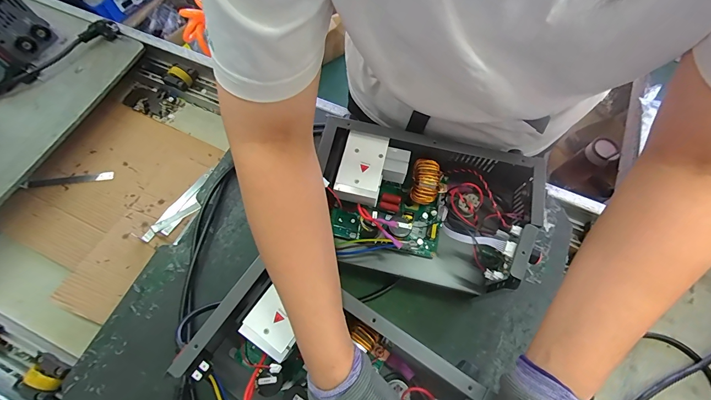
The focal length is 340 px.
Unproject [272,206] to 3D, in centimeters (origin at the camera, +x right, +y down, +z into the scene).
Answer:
(-7.1, 0.6, 29.2)

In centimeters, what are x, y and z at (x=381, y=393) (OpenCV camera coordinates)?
(2.2, 16.3, 28.5)

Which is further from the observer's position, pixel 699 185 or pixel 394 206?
pixel 394 206

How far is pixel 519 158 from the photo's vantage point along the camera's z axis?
1.369 ft

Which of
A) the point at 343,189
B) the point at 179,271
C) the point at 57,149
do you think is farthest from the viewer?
the point at 57,149

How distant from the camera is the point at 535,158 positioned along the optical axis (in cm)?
40.8

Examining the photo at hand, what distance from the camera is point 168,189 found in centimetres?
66.9

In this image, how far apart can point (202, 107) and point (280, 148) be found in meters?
0.544

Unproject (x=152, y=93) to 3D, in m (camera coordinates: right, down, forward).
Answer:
(-0.443, -0.232, 0.759)

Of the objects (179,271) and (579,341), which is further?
(179,271)

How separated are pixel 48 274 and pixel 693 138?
0.901 m

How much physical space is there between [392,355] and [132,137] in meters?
0.681

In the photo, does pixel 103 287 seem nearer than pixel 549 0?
No

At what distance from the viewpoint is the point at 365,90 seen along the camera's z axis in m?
0.463

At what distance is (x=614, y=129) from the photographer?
0.944 meters

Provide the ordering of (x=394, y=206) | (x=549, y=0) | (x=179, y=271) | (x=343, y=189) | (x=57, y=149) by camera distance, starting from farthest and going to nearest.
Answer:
(x=57, y=149), (x=179, y=271), (x=394, y=206), (x=343, y=189), (x=549, y=0)

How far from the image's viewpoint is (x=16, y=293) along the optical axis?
0.591 metres

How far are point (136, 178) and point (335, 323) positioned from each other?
1.918 feet

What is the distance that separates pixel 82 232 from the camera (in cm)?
62.7

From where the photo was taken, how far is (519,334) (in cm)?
48.1

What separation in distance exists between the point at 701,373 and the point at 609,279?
377mm

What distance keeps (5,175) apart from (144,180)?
20.5 cm

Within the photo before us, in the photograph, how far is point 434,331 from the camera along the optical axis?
485mm
